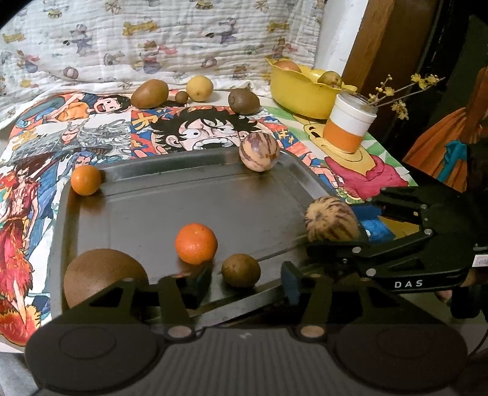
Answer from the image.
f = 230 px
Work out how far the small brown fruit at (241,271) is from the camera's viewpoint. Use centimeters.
The camera is 16.3 cm from the small brown fruit at (241,271).

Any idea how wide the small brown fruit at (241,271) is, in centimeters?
3.0 cm, roughly.

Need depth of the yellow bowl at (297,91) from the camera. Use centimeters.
Its depth is about 40.4 cm.

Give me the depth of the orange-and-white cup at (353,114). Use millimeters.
Around 338 mm.

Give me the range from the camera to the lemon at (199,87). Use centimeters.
Depth: 38.8 cm.

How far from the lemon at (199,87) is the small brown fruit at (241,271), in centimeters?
roughly 37.6 cm

